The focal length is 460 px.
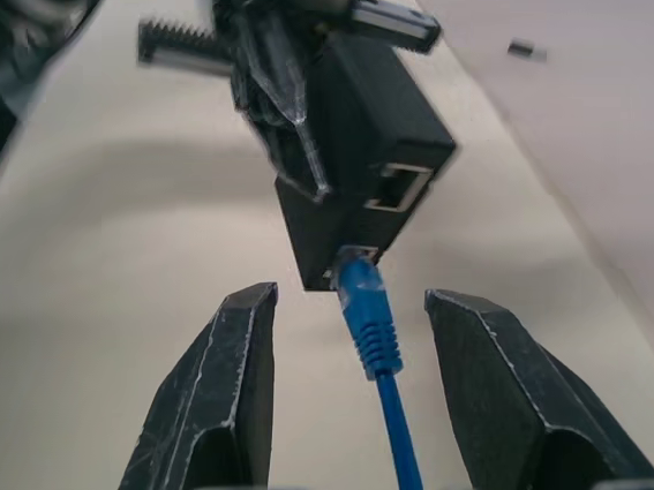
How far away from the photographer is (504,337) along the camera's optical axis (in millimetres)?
73

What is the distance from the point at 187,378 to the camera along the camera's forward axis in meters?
0.065

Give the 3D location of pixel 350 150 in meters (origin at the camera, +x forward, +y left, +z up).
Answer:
(0.109, -0.005, 0.022)

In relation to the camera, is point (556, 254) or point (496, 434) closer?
point (496, 434)

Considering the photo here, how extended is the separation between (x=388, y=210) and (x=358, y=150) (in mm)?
17

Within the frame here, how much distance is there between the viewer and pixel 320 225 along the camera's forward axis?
0.121m

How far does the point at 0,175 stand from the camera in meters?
0.328

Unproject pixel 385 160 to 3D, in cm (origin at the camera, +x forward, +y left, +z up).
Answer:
(10.2, -1.3, 1.9)

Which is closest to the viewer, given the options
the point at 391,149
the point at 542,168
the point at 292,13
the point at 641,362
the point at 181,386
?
the point at 181,386

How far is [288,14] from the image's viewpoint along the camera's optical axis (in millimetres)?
133

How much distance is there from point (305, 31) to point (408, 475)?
119 mm

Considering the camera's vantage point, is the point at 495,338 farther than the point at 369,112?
No

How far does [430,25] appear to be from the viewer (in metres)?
0.150

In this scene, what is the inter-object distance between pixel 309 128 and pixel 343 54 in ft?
0.064

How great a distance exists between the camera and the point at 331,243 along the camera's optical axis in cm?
12.0

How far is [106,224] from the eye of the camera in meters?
0.291

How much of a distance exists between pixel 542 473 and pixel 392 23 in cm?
13.0
